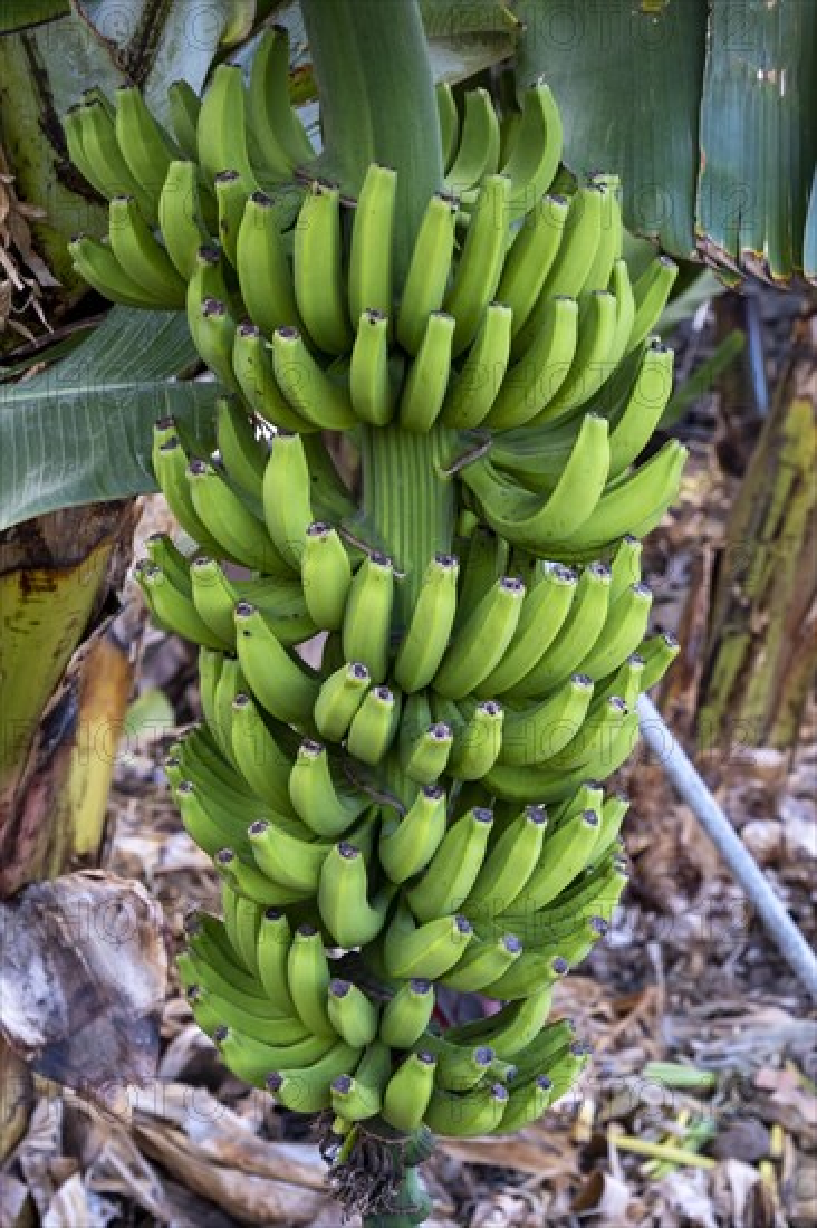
From the banana stem located at (407,501) to the banana bunch located at (396,612) it is 0.3 ft.
Looking through the camera, the banana stem located at (407,501) is about 5.8 ft away.
Out of the surface at (166,342) and the green banana located at (481,260), closest to the camera is the green banana located at (481,260).
The surface at (52,396) is at a depth of 6.3 ft.
